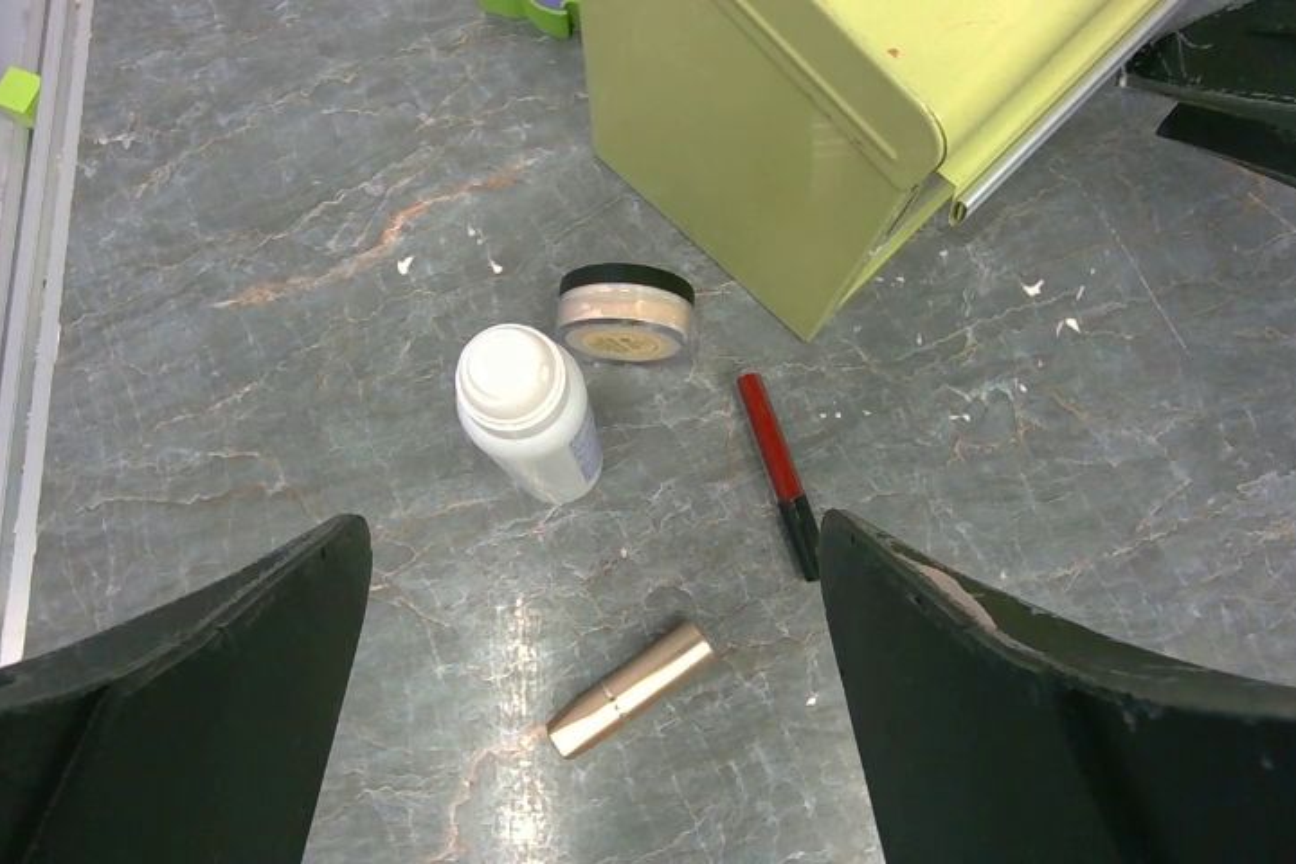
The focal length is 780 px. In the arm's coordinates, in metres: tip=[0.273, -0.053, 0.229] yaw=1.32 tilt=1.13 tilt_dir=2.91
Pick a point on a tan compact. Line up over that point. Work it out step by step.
Tan compact: at (623, 301)
Going straight down, the gripper lands at: (621, 591)
Gap right in the image ≈ 0.005 m
Gap up in the image ≈ 0.116 m
Image right, in the arm's axes = (cos(yaw), sin(yaw)) = (cos(1.32), sin(1.32)) = (0.248, 0.969)
Image up, in the arm's axes = (-sin(yaw), cos(yaw)) = (-0.969, 0.248)
Move = gap right * image right + gap up * image up = 0.005 * (0.248, 0.969) + 0.116 * (-0.969, 0.248) = (-0.111, 0.034) m
New position = tip + move = (0.273, -0.053) + (-0.111, 0.034) = (0.162, -0.019) m
Length of the move = sqrt((-0.111)^2 + 0.034^2) = 0.116 m
Already lined up (within 0.02 m)? 0.116 >= 0.02, so no
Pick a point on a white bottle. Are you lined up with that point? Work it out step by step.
White bottle: at (522, 395)
Going straight down, the gripper lands at: (621, 591)
Gap right in the image ≈ -0.024 m
Gap up in the image ≈ 0.050 m
Image right, in the arm's axes = (cos(yaw), sin(yaw)) = (cos(1.32), sin(1.32)) = (0.248, 0.969)
Image up, in the arm's axes = (-sin(yaw), cos(yaw)) = (-0.969, 0.248)
Move = gap right * image right + gap up * image up = -0.024 * (0.248, 0.969) + 0.050 * (-0.969, 0.248) = (-0.054, -0.011) m
New position = tip + move = (0.273, -0.053) + (-0.054, -0.011) = (0.219, -0.064) m
Length of the move = sqrt((-0.054)^2 + (-0.011)^2) = 0.055 m
Lined up (within 0.02 m)? 0.055 >= 0.02, so no
